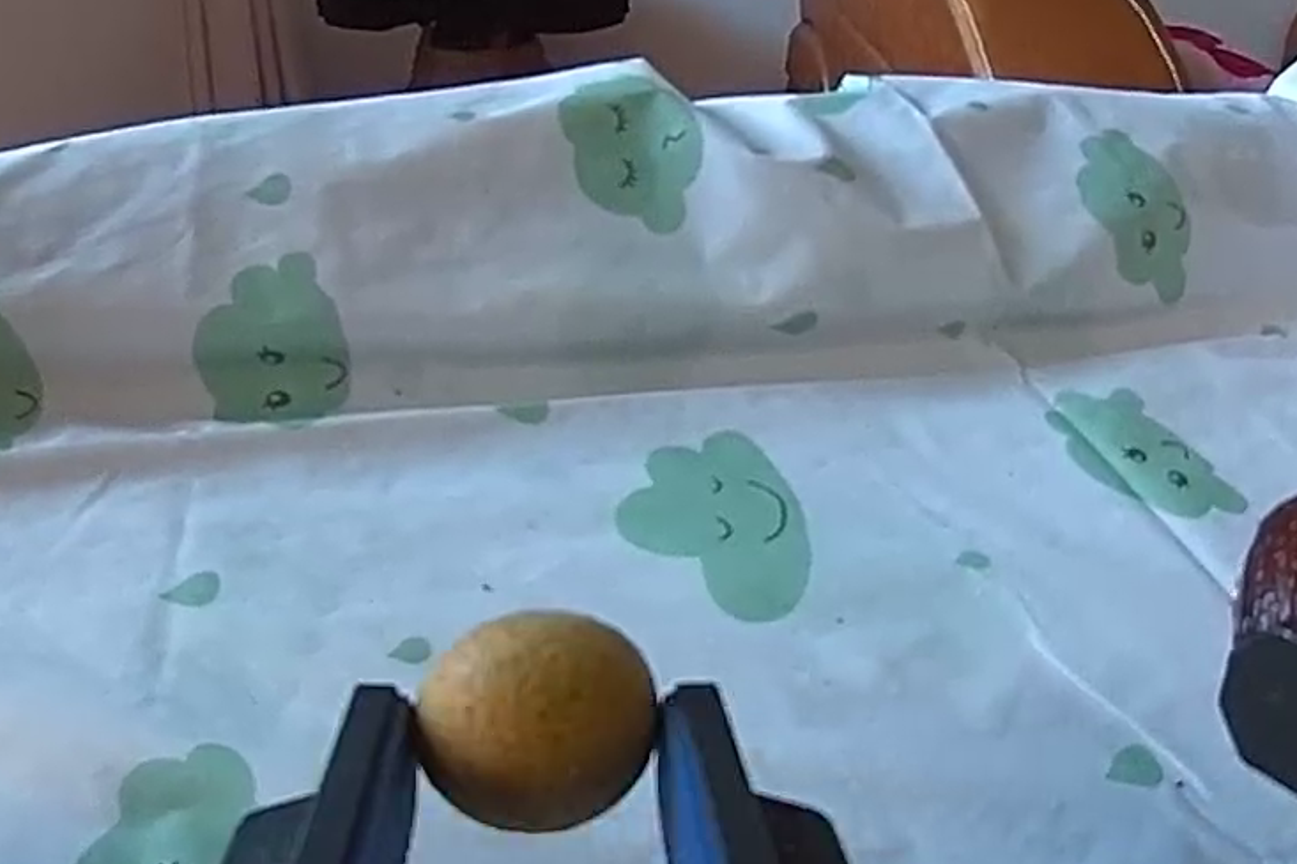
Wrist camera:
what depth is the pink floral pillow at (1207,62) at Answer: 121.6 centimetres.
